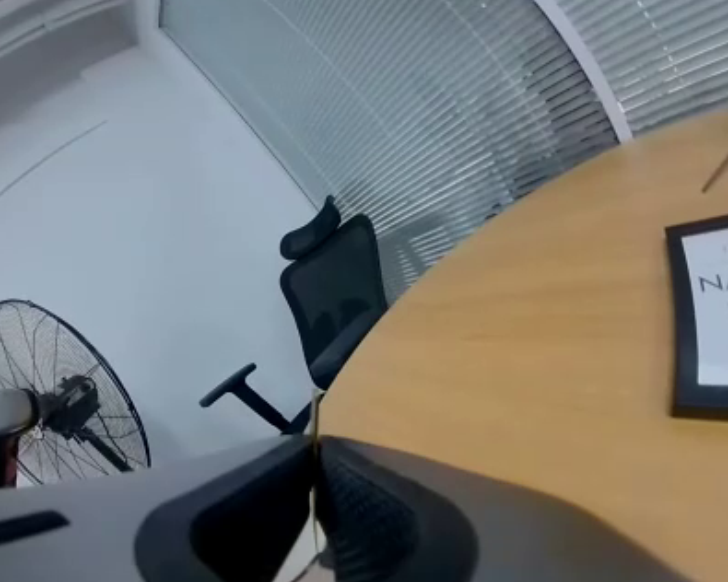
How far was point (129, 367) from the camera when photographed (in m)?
0.881

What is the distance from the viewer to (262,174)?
3.891ft

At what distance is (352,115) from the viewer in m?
0.800

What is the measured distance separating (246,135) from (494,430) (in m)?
1.369

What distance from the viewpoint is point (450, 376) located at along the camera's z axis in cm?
28.1

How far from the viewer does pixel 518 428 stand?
0.616 ft

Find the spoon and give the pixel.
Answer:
(312, 509)

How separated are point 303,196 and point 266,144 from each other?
0.290m

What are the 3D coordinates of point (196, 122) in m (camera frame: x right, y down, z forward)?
(-0.811, -0.872, 1.124)

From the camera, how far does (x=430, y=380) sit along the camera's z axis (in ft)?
0.969

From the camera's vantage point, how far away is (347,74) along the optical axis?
0.711m

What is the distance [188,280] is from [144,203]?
1.391 feet

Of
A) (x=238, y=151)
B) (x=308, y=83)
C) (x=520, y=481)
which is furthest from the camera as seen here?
(x=238, y=151)

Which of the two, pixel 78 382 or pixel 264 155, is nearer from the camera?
pixel 78 382

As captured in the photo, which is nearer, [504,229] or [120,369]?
[504,229]

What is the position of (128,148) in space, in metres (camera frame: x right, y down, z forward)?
(-1.089, -0.708, 0.955)

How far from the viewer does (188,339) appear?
102.2cm

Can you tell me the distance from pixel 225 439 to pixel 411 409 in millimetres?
1157
